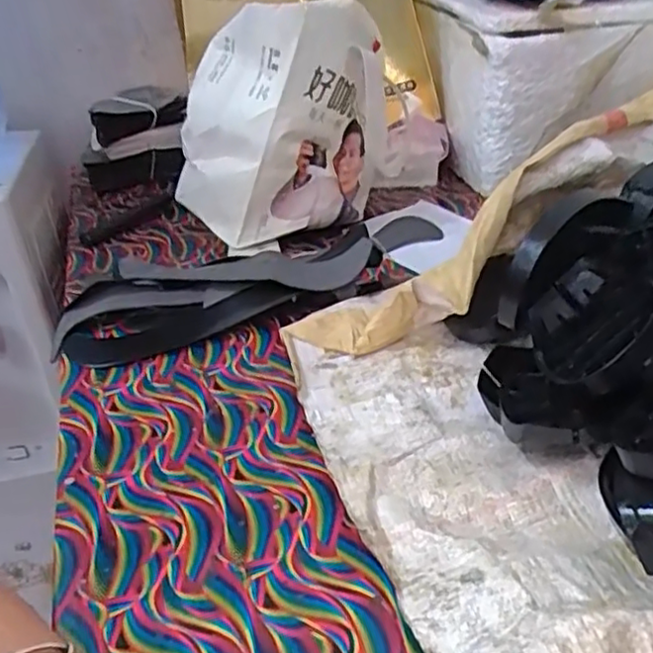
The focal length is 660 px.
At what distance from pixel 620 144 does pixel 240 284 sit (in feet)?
1.40

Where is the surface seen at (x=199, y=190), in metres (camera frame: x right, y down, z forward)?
(-0.140, -0.149, 0.723)

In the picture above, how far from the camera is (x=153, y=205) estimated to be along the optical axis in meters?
0.87

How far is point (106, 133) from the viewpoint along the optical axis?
0.90 meters

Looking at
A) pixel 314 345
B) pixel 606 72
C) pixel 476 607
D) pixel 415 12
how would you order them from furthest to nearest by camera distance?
pixel 415 12 > pixel 606 72 > pixel 314 345 > pixel 476 607

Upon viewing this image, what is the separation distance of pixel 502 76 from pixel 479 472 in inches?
21.42

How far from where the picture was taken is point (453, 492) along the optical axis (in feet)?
1.40

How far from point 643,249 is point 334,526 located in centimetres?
30.7

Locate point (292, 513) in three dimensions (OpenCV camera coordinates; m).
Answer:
(-0.022, 0.121, 0.423)

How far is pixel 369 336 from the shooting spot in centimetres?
55.5

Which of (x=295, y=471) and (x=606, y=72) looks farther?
(x=606, y=72)

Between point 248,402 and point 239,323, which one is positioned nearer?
point 248,402

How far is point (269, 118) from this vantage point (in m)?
0.69

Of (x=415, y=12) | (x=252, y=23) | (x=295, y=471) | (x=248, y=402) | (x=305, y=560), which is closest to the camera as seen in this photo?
(x=305, y=560)

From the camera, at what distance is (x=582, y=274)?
0.48 m

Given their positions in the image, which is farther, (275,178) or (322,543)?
(275,178)

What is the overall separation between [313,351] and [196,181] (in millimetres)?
273

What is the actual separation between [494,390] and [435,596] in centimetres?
17.9

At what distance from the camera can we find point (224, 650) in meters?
0.35

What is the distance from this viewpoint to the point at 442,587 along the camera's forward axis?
359 mm

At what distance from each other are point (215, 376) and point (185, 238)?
10.82 inches

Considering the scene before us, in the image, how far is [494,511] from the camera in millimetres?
414

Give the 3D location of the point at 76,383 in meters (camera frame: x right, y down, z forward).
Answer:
(-0.209, 0.048, 0.548)
